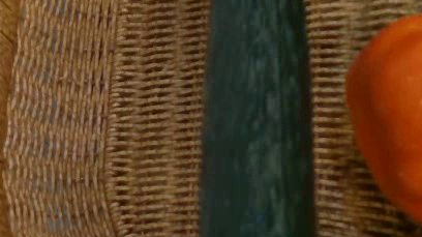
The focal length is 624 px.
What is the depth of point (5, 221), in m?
0.340
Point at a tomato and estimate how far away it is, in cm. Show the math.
Pixel: (417, 123)
Edges: (405, 18), (405, 213)
Size in pixels = 213 - 18 = 195 px
Real size ≈ 7.5 cm
Distance = focal length * real size / size in pixels = 624 * 7.5 / 195 = 24.0 cm
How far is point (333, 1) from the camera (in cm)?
32.4
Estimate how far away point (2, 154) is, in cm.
35.3
